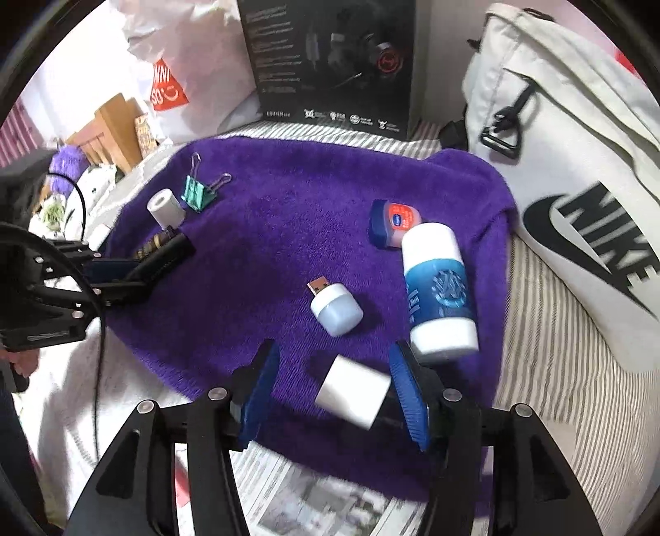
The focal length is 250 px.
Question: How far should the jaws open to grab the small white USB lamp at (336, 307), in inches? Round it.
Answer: 1 inch

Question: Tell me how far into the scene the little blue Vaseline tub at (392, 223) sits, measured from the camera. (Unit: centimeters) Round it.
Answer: 16 centimeters

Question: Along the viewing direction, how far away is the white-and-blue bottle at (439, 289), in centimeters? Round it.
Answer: 12 centimeters

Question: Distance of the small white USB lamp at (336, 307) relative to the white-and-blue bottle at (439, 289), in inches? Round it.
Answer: 2 inches

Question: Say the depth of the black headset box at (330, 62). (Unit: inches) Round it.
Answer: 8 inches

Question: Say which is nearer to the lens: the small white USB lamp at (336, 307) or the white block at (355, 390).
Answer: the white block

